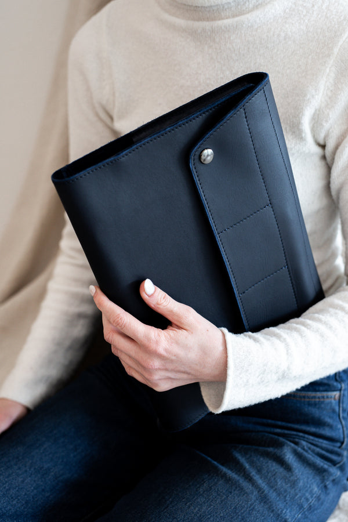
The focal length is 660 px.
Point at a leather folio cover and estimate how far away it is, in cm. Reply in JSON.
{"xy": [197, 220], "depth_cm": 66.6}
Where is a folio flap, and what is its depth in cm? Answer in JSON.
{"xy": [256, 214], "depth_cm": 68.3}
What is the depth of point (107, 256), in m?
0.642
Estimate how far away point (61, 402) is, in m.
0.853
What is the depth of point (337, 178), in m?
0.732
